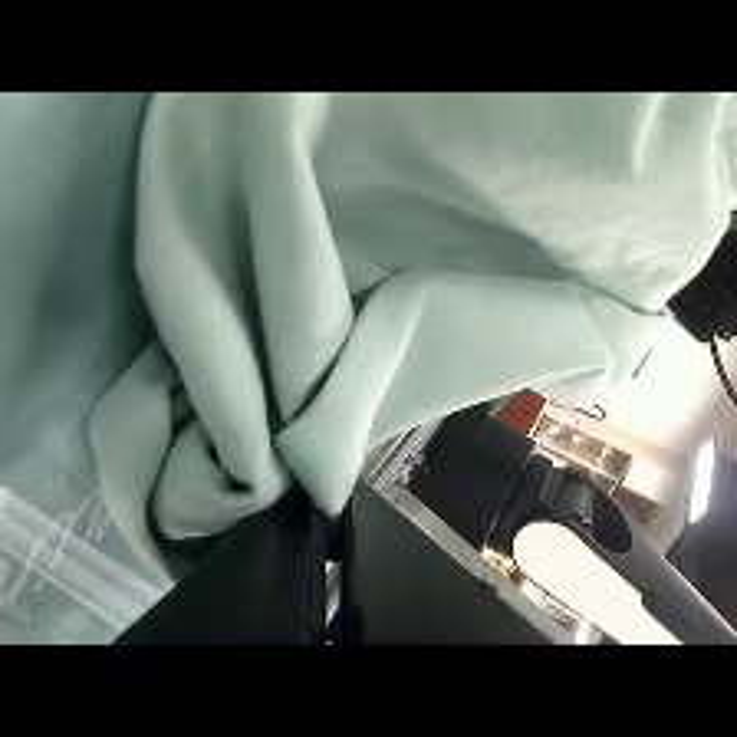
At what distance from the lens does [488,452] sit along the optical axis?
59.8 cm

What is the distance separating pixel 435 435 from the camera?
1.972ft

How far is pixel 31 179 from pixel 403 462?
1.474 feet

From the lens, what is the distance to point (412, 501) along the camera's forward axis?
54.9 centimetres

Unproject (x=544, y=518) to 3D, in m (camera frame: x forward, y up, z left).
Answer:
(0.581, -0.101, -0.148)

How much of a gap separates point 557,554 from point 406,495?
125 millimetres

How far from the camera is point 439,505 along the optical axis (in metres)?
0.569

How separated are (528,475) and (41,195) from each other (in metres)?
0.520

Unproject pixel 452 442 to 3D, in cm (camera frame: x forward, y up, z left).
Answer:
(59.9, -4.6, -8.2)

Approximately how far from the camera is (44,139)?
0.390 ft

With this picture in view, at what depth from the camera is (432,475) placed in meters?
0.581

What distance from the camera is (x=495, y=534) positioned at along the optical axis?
57.7 centimetres

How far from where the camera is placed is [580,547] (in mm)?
577

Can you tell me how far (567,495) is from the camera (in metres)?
0.596

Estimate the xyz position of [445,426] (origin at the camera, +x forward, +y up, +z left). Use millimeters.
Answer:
(606, -34, -78)
